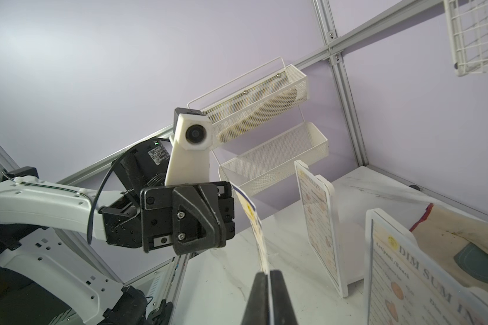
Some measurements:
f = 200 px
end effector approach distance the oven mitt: 186 millimetres.
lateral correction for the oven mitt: Right 355 millimetres.
